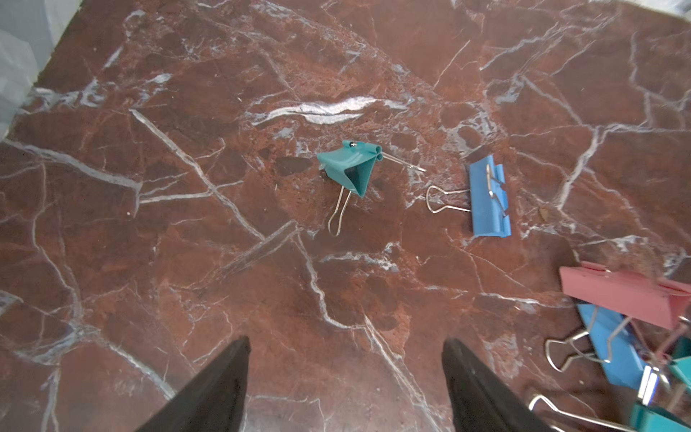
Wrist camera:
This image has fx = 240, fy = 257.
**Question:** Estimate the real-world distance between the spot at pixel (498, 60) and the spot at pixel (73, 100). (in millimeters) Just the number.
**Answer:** 346

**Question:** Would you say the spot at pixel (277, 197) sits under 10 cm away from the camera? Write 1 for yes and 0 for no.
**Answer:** 0

